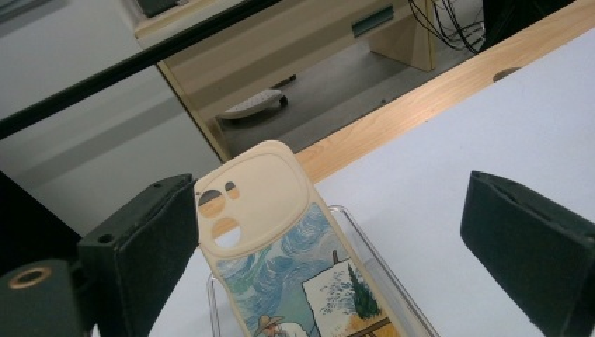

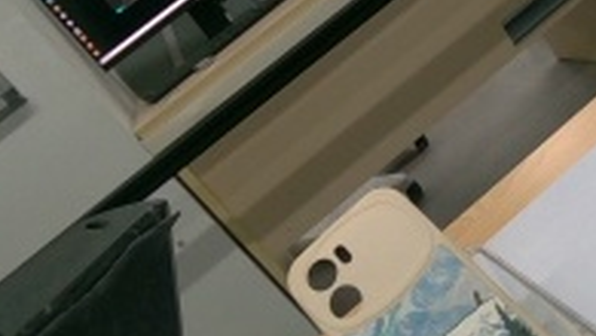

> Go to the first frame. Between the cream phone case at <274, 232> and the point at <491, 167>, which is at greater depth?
the point at <491, 167>
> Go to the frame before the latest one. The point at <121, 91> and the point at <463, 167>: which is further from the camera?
the point at <121, 91>
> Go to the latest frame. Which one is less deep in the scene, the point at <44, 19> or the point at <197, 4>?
the point at <44, 19>
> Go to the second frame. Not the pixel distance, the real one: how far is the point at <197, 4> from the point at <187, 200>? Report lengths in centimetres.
68.5 cm
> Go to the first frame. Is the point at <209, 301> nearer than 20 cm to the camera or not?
no
